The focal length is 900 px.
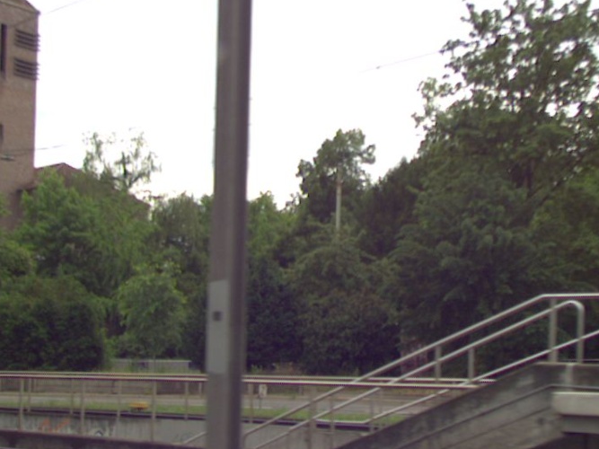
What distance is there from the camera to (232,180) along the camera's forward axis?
676 centimetres

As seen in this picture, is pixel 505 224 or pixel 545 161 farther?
pixel 545 161

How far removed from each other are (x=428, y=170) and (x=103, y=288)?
33.4 metres

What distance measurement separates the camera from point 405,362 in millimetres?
9897

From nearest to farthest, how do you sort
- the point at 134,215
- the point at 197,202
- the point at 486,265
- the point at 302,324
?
1. the point at 486,265
2. the point at 302,324
3. the point at 134,215
4. the point at 197,202

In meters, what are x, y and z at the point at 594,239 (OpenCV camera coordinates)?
(10.27, 0.55, 31.96)

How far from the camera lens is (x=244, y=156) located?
6882mm

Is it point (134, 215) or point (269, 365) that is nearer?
point (269, 365)

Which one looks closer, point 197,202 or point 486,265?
point 486,265

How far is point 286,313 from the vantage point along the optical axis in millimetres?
37747

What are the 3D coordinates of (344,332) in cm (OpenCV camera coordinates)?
(181, 429, 3625)

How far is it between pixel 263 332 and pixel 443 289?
8.79 m

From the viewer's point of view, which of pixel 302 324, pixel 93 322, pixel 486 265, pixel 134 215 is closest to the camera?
pixel 486 265

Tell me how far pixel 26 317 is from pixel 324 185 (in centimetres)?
2497

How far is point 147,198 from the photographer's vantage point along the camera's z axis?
6526 cm

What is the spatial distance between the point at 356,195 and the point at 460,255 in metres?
26.6

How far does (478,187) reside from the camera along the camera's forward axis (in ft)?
103

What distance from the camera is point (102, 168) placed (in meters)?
62.9

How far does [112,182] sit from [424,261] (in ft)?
103

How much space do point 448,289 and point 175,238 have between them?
35.8 meters

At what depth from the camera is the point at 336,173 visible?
4963 cm

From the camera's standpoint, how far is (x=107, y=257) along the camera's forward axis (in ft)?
186

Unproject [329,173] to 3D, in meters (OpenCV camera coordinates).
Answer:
(1.80, -3.00, 57.50)
